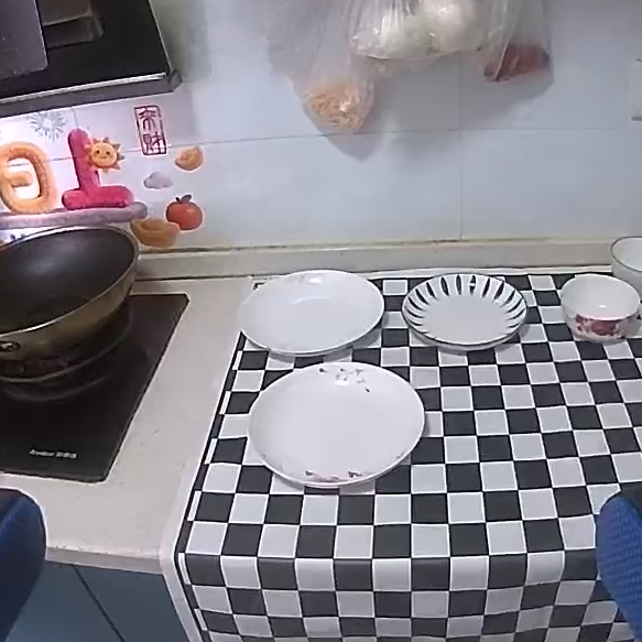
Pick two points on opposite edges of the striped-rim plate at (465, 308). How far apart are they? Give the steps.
True span ≈ 18.7 cm
Edge pixels: (403, 312), (526, 312)
Span in pixels = 526 - 403 = 123 px
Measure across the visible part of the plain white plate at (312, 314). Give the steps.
True span ≈ 21.5 cm
Edge pixels: (239, 316), (381, 316)
Span in pixels = 381 - 239 = 142 px
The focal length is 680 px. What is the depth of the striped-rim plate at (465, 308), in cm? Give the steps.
Distance = focal length * true span / span in pixels = 680 * 18.7 / 123 = 103.4 cm
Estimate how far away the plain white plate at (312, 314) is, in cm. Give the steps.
Distance = focal length * true span / span in pixels = 680 * 21.5 / 142 = 103.0 cm
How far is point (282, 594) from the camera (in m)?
0.666
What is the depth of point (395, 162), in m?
1.045
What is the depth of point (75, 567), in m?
0.723
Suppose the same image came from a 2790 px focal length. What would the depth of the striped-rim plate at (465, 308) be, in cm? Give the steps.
Distance = focal length * true span / span in pixels = 2790 * 18.7 / 123 = 424.2 cm
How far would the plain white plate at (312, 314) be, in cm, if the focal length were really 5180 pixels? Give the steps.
Distance = focal length * true span / span in pixels = 5180 * 21.5 / 142 = 784.3 cm
